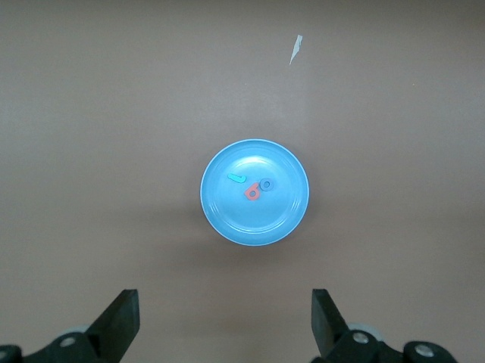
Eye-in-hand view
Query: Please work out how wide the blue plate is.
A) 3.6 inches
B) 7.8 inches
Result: B)
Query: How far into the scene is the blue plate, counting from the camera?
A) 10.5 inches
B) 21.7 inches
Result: B)
